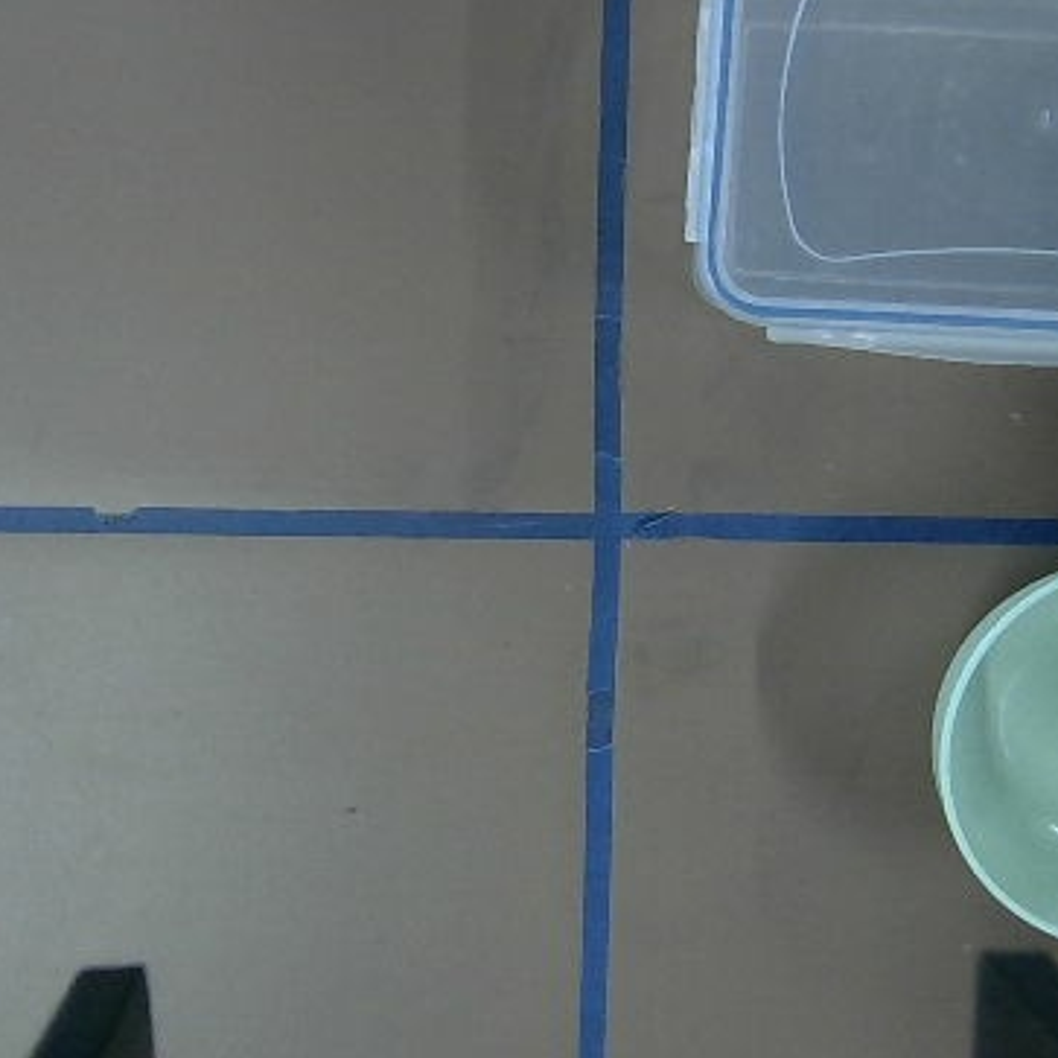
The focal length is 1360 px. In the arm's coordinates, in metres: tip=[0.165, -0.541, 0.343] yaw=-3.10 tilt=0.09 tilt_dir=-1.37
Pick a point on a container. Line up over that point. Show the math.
Container: pixel (1009, 129)
Spot straight below the gripper: (504, 630)
Error right in the image ≈ 0.161 m
Error up in the image ≈ 0.162 m
Image right, in the arm's axes = (cos(yaw), sin(yaw)) = (cos(-3.10), sin(-3.10)) = (-0.999, -0.042)
Image up, in the arm's axes = (-sin(yaw), cos(yaw)) = (0.042, -0.999)
Move = error right × image right + error up × image up = 0.161 × (-0.999, -0.042) + 0.162 × (0.042, -0.999) = (-0.154, -0.169) m
Goal = tip + move = (0.165, -0.541) + (-0.154, -0.169) = (0.011, -0.710) m
Distance to move = √((-0.154)² + (-0.169)²) = 0.229 m
Lined up already (within 0.02 m)? 0.229 ≥ 0.02, so no
